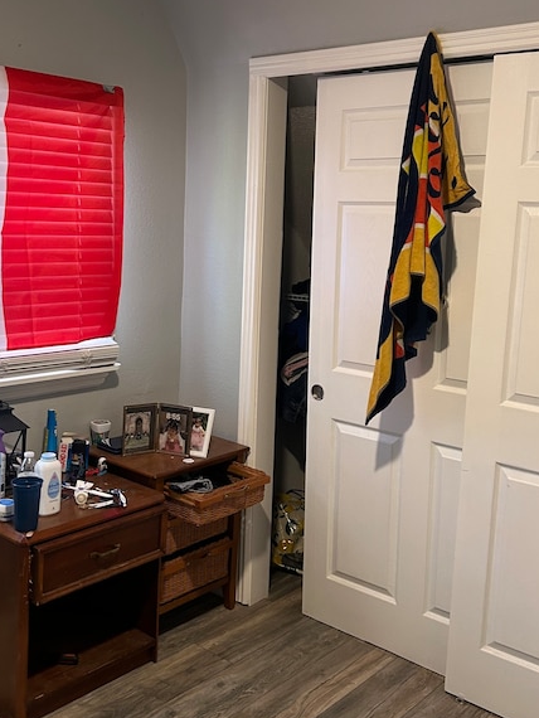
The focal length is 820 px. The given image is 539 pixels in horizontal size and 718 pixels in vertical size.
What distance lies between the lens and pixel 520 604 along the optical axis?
2578 mm

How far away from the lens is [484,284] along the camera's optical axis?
2501 mm

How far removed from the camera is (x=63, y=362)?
2941 millimetres

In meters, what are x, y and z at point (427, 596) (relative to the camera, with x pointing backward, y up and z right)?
(-2.90, -0.81, 0.54)

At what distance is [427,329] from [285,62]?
1.10 m

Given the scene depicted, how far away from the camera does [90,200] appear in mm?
2936

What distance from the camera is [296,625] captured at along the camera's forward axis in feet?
10.4

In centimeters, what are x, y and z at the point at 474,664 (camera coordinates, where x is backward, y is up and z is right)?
(-269, -97, 65)

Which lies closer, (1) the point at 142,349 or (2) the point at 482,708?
(2) the point at 482,708

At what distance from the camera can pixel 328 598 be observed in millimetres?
3175

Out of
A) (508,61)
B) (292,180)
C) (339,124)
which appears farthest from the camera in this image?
(292,180)

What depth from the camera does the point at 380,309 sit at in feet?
9.40

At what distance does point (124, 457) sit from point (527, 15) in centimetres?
194

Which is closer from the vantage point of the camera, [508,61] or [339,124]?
[508,61]

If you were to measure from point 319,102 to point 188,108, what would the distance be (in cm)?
61

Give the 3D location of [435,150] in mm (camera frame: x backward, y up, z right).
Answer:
(-2542, 646, 512)

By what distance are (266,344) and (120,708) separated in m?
1.38

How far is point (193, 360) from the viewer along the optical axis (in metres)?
3.40

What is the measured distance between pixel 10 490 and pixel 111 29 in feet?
5.47

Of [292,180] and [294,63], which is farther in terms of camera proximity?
[292,180]

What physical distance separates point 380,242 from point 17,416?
4.59ft

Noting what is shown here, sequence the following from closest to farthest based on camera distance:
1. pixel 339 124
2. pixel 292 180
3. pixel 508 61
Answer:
pixel 508 61 < pixel 339 124 < pixel 292 180

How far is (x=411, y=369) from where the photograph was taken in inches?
111
